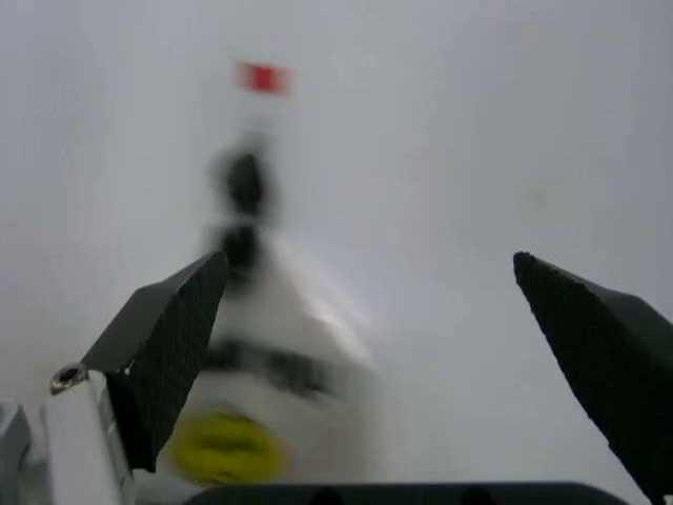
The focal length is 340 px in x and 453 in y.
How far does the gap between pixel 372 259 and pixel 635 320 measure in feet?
1.016

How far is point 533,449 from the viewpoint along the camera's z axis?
36.7 centimetres

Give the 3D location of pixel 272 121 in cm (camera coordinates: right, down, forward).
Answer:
(-7.1, -11.8, 40.2)

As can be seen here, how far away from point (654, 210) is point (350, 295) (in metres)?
0.316

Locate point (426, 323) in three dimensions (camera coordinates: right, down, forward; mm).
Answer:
(104, 56, 380)

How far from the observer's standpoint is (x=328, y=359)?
36.9 centimetres

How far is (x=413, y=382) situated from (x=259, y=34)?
0.351 meters

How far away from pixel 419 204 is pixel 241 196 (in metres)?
0.205

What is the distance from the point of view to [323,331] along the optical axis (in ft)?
1.220

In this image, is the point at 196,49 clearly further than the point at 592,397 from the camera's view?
Yes

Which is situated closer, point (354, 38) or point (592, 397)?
point (592, 397)

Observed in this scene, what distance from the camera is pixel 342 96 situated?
0.389 metres

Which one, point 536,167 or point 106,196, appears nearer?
point 536,167

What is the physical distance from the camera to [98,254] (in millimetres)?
440

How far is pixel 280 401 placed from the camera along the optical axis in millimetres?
389

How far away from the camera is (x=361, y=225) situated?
0.389 metres

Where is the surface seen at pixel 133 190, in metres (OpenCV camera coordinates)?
(-0.253, -0.062, 0.431)

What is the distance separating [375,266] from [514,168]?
16.7 cm

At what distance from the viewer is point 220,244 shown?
0.408m

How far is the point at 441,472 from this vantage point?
38.3 cm

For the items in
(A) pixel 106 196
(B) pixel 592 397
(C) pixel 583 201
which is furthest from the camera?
(A) pixel 106 196

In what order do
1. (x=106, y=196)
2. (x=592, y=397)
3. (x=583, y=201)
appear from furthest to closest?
(x=106, y=196), (x=583, y=201), (x=592, y=397)

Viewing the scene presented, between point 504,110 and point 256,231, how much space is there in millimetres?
291
